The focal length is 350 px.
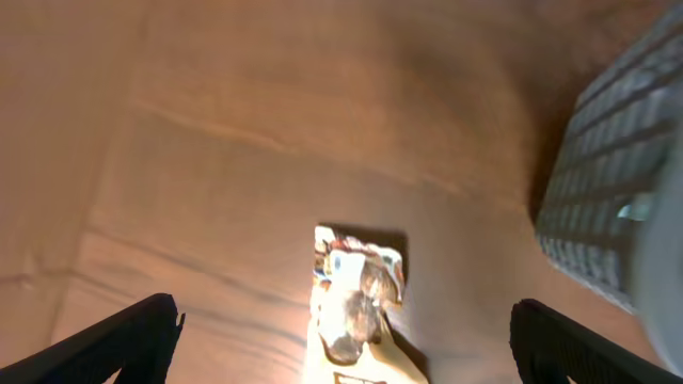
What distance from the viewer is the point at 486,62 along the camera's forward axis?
1.432ft

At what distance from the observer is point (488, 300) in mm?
418

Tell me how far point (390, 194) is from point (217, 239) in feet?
0.797

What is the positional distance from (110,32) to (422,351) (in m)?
0.638

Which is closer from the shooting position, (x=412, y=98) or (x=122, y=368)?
(x=122, y=368)

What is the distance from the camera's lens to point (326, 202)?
456 millimetres

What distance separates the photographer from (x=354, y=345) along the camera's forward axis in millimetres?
398

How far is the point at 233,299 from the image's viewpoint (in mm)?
466

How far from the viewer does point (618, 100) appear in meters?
0.263

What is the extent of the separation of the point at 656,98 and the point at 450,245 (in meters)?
0.259

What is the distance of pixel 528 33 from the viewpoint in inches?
16.98

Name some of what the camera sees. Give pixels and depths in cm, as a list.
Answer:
- beige pouch (358, 288): 40.5 cm

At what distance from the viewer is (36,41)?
0.541 metres

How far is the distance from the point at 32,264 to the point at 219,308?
30.9 centimetres

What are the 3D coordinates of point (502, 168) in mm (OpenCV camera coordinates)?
(194, -31, 425)

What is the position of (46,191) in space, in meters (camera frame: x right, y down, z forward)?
(-0.453, -0.002, 0.522)
